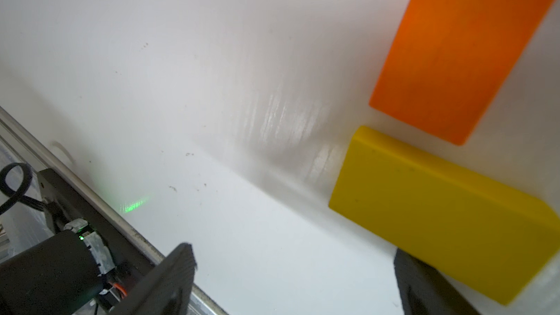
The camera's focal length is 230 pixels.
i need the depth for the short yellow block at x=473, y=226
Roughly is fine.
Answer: Around 7 centimetres.
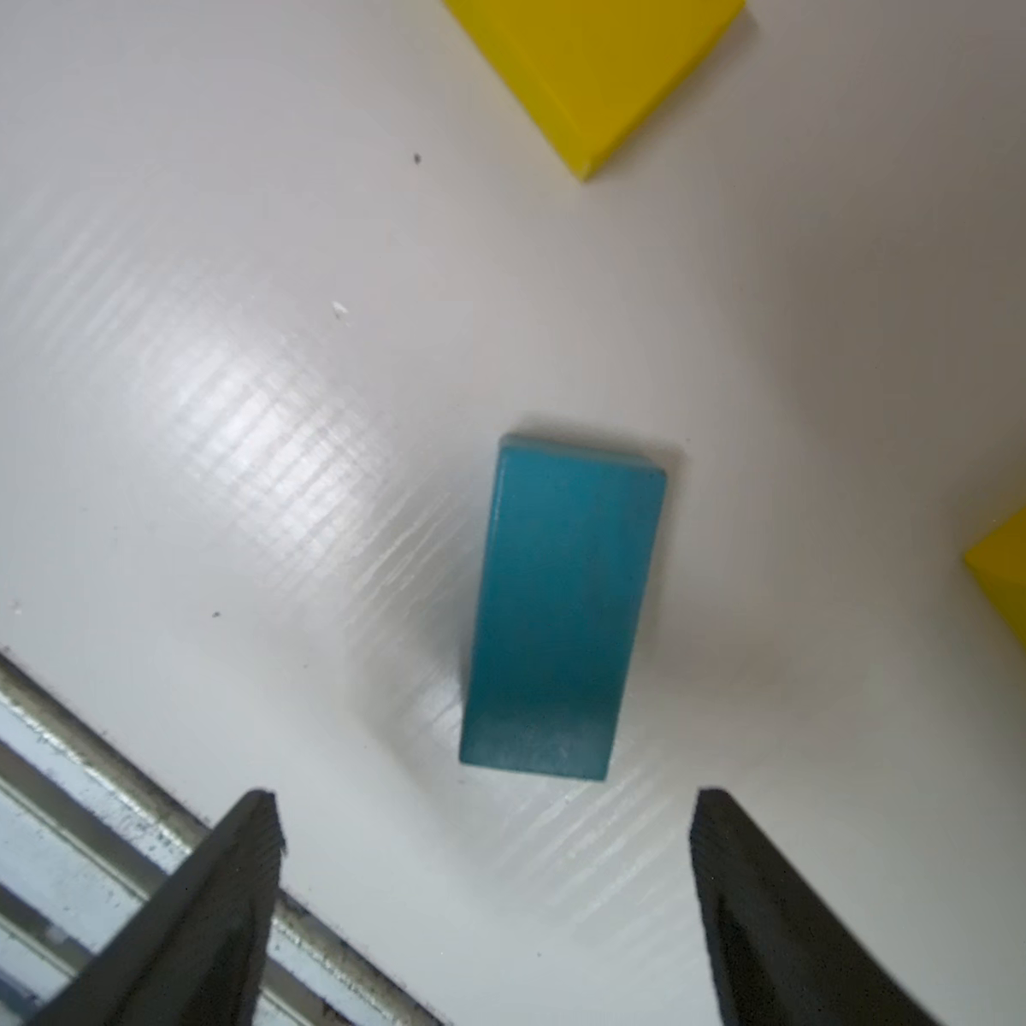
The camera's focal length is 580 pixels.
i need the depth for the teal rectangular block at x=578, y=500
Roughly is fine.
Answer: Around 10 centimetres.
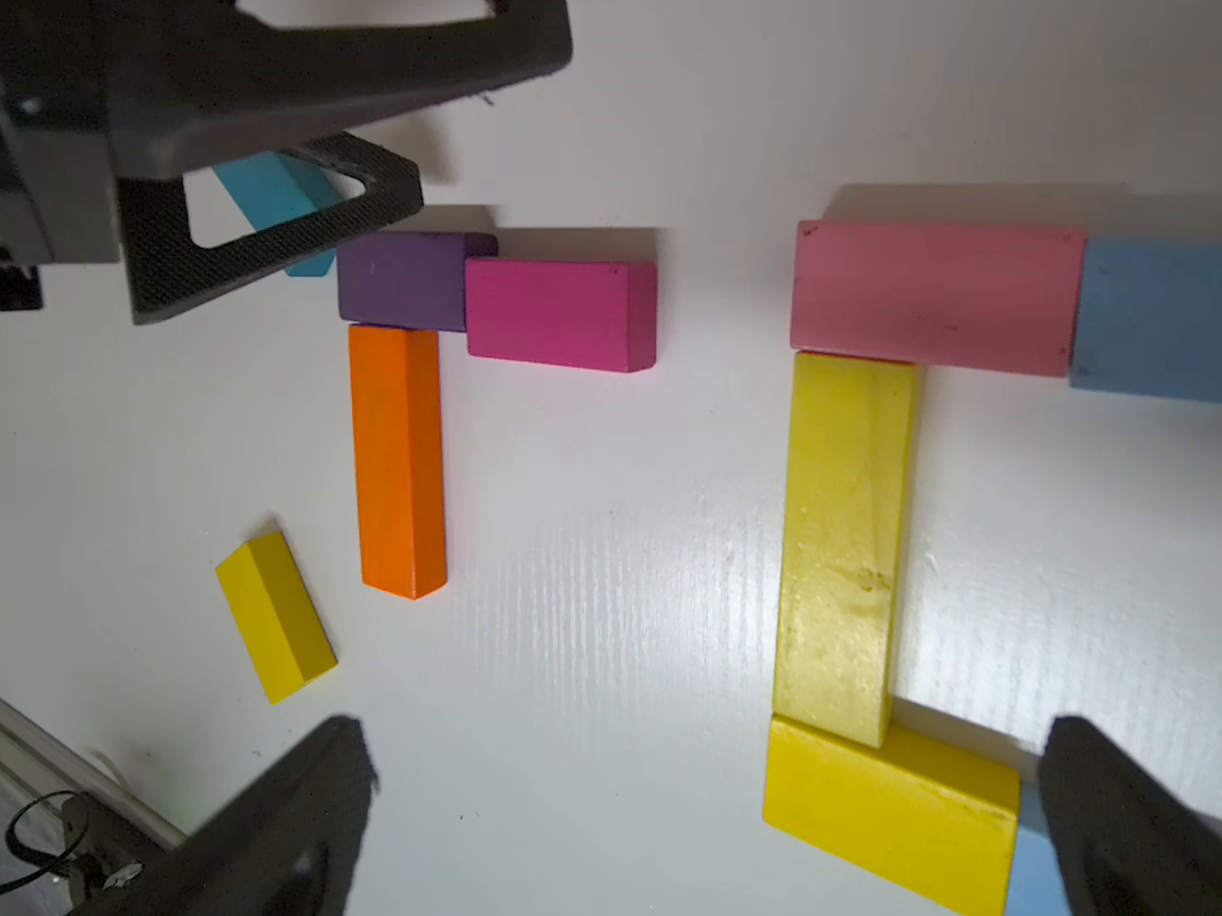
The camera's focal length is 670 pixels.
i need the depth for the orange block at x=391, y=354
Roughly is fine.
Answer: Around 22 centimetres.
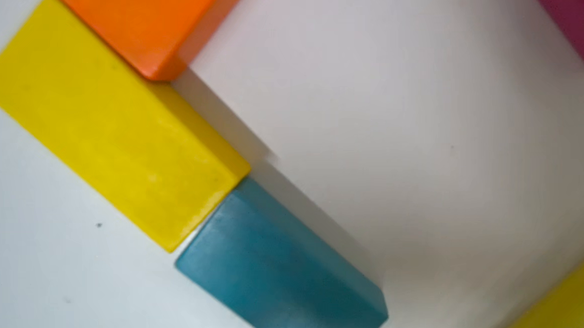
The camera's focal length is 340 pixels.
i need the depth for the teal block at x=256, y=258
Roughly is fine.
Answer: Around 10 centimetres.
